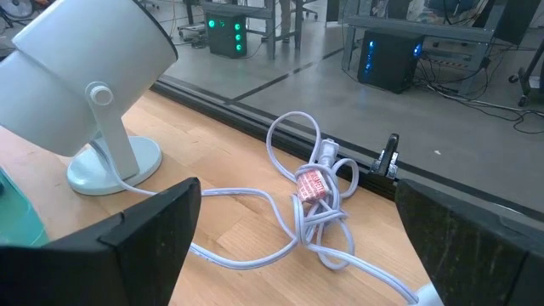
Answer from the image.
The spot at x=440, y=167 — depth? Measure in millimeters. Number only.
1672
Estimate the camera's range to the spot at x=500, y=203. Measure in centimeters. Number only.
142
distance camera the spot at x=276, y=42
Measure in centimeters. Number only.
361
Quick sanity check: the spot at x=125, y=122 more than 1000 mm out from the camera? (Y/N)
N.
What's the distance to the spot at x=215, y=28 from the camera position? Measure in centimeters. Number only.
335
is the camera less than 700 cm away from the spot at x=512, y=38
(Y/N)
Y.
